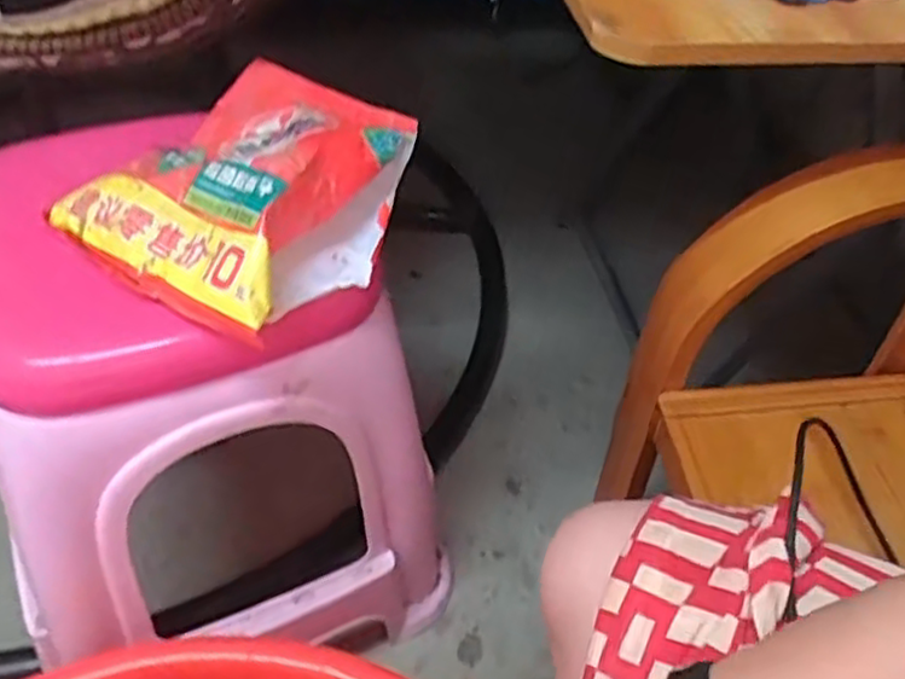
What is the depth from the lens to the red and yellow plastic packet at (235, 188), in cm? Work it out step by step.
Edges: (94, 178), (368, 286)
Physical size parallel to the image plane ≈ 22.1 cm
Size in the image = √((368 - 94)² + (286 - 178)²) = 295 px
Focal length ≈ 790 px
Distance = focal length × physical size / size in the image = 790 × 22.1 / 295 = 59.2 cm
